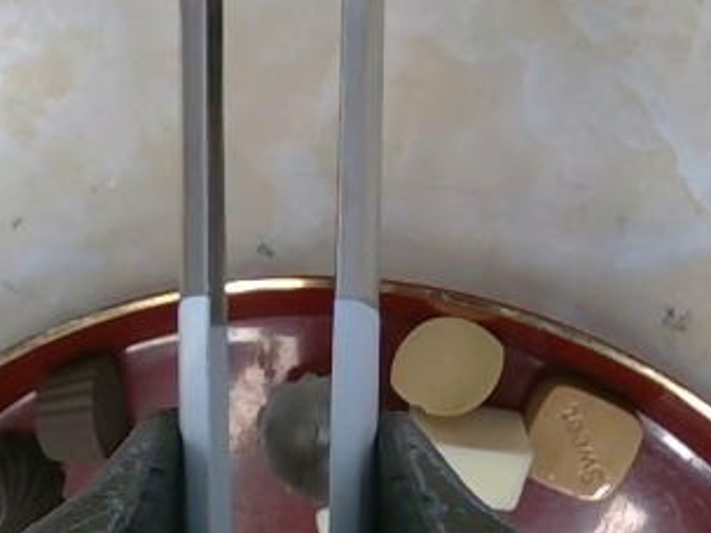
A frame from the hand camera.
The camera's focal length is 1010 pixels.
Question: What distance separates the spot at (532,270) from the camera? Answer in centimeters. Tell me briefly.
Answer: The spot at (532,270) lies at roughly 24.8 centimeters from the camera.

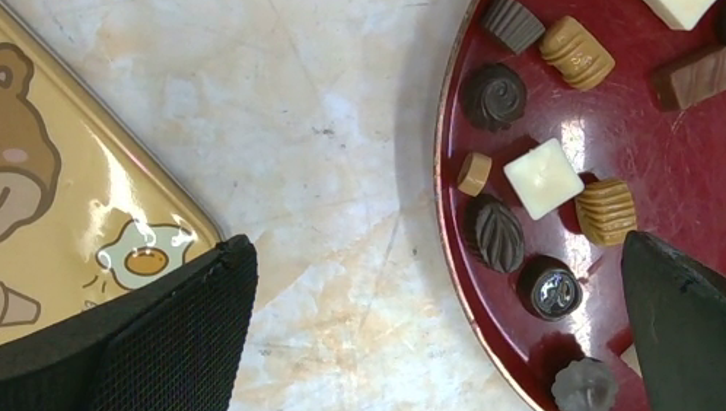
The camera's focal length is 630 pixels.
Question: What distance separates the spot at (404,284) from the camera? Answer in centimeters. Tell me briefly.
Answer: The spot at (404,284) lies at roughly 28.8 centimeters from the camera.

